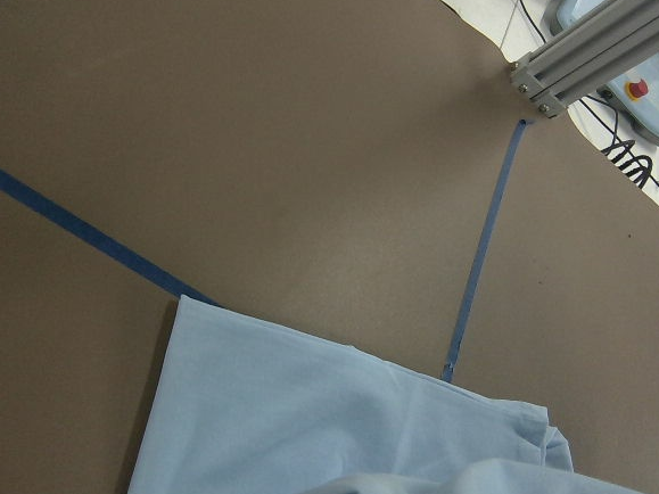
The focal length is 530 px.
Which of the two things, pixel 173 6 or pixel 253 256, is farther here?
pixel 173 6

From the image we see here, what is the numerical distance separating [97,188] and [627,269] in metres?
0.533

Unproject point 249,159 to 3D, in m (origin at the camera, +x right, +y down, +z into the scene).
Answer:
(-0.057, -0.062, 0.379)

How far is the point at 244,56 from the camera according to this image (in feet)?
1.326

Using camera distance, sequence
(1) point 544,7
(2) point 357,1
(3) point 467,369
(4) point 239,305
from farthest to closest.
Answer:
(1) point 544,7 > (2) point 357,1 > (3) point 467,369 > (4) point 239,305

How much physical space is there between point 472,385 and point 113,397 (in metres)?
0.268

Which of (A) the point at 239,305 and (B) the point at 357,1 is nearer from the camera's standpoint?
(A) the point at 239,305

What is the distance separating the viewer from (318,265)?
14.98 inches

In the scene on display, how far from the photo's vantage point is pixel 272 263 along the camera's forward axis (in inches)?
14.28

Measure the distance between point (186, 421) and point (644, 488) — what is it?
1.423 feet

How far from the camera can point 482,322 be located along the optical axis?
444 millimetres

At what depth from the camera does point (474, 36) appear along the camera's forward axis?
0.555m

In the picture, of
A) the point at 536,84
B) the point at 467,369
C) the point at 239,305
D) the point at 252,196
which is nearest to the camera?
the point at 239,305

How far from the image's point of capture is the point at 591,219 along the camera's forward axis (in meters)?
0.567

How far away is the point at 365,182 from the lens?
0.426 m

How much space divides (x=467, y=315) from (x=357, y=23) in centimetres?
27.4

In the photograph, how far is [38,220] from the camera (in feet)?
0.978

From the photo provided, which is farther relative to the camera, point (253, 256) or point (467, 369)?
point (467, 369)

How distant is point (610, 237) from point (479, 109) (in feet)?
0.679

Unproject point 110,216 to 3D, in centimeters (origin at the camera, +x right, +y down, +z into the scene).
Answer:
(-13.1, -1.8, 31.9)

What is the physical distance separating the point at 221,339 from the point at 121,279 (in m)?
0.070

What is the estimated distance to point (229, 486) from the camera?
1.002 feet

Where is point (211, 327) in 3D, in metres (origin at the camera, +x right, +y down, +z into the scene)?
(-0.073, 0.050, 0.327)
